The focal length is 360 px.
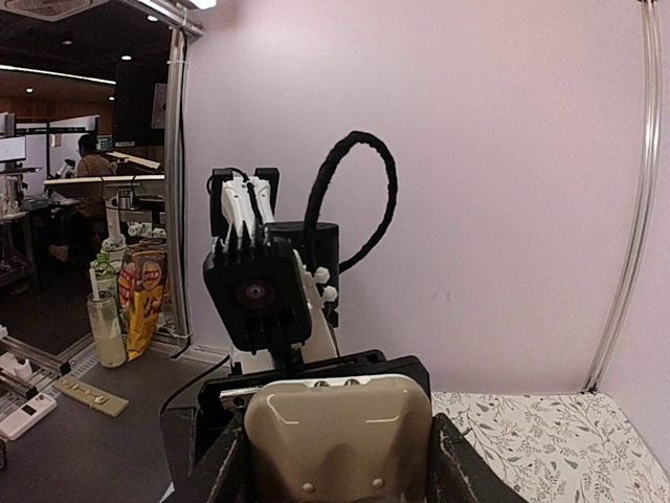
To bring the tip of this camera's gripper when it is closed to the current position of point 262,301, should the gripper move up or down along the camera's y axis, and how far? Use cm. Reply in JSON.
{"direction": "up", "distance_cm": 3.1}

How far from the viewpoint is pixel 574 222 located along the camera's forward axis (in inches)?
24.94

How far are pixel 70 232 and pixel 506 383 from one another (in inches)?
145.21

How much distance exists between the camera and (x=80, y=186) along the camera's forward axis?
75.9cm

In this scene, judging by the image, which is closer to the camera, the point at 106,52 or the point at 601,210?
the point at 601,210

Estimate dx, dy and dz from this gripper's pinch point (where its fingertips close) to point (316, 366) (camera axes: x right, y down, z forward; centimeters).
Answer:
(-1.2, 1.0, 9.1)

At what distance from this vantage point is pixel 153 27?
2999 mm

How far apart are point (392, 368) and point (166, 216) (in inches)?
27.16

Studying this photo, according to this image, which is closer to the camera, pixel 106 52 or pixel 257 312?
pixel 257 312

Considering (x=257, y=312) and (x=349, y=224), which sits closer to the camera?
(x=257, y=312)

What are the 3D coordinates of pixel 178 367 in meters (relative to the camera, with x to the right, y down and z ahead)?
(-0.352, 0.263, 0.715)

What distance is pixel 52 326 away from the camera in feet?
6.670

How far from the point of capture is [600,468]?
0.435 meters

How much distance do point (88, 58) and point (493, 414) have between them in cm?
502.8

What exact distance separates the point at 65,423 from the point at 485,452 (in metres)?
0.763

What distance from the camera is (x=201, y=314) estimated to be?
0.786 metres

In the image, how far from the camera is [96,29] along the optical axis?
2.857 m

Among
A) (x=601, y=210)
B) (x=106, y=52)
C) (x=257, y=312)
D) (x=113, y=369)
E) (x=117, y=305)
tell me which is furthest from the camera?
(x=106, y=52)

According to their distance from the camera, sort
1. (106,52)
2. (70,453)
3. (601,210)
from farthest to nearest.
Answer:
(106,52) → (601,210) → (70,453)

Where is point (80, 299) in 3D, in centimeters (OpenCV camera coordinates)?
(-221.8, 43.3, 252.5)

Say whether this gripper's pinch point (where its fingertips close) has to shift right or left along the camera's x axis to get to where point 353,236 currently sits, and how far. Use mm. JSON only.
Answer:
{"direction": "right", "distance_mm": 32}

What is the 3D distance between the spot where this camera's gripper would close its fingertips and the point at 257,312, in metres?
0.066

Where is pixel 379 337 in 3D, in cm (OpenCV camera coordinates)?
(9.2, 19.0, 74.5)

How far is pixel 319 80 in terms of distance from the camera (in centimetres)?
62.8

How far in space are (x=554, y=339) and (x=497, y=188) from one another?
381 mm

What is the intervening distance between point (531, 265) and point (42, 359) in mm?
1110

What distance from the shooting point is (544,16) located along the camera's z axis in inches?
20.77
